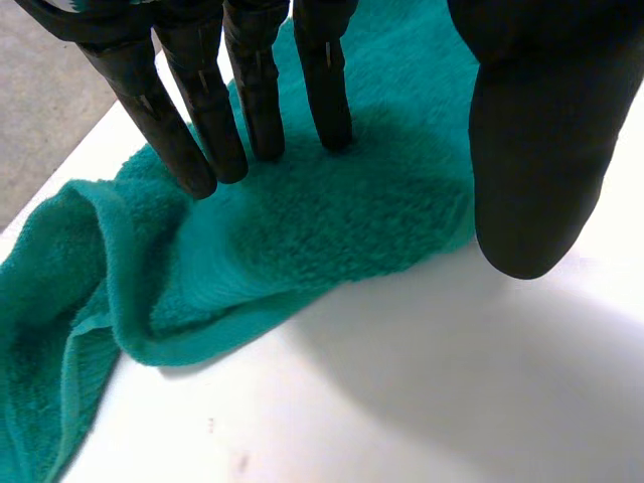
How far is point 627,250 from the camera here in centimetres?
12.2

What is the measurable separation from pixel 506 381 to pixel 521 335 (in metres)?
0.015

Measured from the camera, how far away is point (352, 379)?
13.9 centimetres

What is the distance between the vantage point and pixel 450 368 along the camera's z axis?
0.413 ft

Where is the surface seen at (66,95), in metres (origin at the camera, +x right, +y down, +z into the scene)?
(-0.367, -0.215, 0.561)

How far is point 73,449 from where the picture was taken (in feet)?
0.638

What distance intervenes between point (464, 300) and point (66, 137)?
63.7 centimetres

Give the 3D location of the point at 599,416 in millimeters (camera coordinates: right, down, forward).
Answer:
(74, 46, 105)

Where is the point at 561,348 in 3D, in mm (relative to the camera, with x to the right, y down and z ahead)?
(71, 31, 116)

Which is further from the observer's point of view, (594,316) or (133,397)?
(133,397)

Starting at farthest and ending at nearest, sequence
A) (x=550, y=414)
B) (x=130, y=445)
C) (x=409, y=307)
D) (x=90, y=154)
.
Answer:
(x=90, y=154), (x=130, y=445), (x=409, y=307), (x=550, y=414)

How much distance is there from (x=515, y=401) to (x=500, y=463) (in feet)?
0.057

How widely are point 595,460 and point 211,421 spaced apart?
13.1 cm

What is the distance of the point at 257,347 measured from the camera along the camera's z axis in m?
0.166

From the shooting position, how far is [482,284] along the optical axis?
5.31 inches

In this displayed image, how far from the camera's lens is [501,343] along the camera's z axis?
4.85 inches

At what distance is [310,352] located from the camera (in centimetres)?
15.2

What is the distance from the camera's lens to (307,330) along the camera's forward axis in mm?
158

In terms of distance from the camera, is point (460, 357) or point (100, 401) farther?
point (100, 401)

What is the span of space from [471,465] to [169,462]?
0.120 metres

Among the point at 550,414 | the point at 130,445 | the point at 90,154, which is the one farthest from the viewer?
the point at 90,154

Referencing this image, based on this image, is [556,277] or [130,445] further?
[130,445]
